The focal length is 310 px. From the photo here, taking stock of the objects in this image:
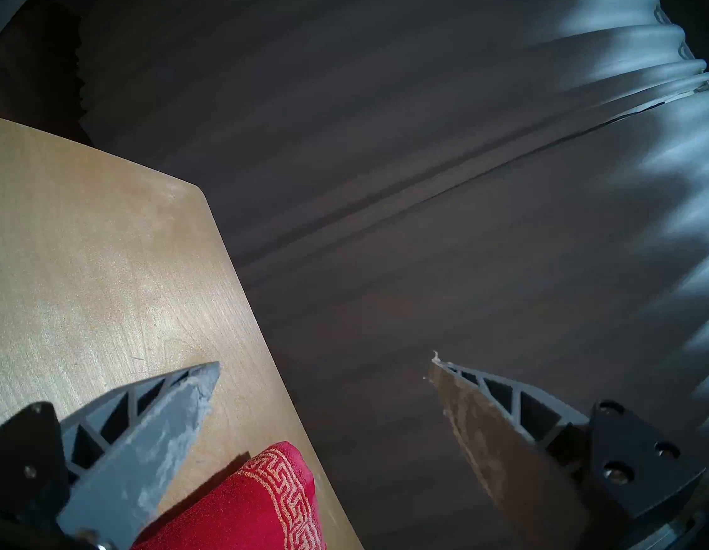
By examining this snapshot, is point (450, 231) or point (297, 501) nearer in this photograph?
point (297, 501)

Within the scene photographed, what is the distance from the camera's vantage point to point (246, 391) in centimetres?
36.9

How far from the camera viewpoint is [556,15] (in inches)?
35.61

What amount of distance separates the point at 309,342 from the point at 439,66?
0.998 meters

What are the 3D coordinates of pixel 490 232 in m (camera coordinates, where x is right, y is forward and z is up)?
(0.425, 0.955, 0.132)

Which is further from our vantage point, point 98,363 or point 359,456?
point 359,456

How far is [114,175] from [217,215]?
0.772 metres

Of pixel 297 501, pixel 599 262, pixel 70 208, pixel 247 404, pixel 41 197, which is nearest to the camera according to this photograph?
pixel 41 197

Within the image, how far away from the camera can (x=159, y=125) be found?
1.038 m

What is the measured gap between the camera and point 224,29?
1.007 meters

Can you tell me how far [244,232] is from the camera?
1011 mm

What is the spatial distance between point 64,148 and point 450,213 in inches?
36.73

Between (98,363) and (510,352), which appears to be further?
(510,352)

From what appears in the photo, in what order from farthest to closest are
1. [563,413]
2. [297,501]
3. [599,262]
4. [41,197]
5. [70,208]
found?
1. [599,262]
2. [297,501]
3. [70,208]
4. [41,197]
5. [563,413]

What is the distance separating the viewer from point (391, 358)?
3.241 feet

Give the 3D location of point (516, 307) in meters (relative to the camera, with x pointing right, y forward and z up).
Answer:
(0.509, 0.953, -0.100)

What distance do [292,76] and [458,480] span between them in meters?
1.484

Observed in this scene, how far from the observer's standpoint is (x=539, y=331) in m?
0.947

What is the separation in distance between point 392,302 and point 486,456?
91.0 centimetres

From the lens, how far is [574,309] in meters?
0.937

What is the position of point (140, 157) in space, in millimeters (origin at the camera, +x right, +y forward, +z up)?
(-821, 1052, 460)

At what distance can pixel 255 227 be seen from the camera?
100.7 centimetres

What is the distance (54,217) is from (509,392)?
1.044ft
